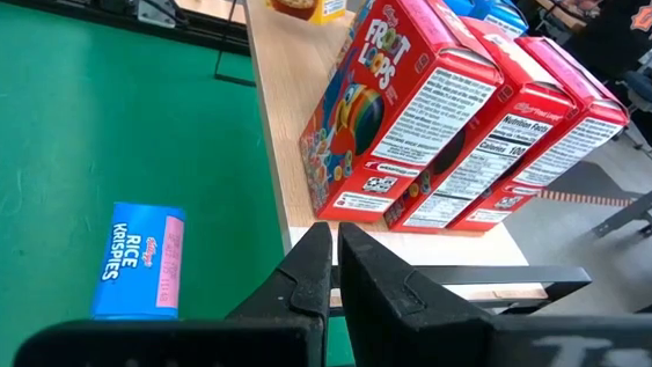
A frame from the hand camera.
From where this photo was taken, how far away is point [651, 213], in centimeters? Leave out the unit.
246.1
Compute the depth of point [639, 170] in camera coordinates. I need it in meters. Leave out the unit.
3.526
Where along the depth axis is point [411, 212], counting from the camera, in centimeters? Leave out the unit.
24.1
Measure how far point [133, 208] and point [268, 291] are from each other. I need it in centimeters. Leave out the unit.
17.4
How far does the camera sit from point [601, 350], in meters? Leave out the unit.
0.037
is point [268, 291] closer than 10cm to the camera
yep
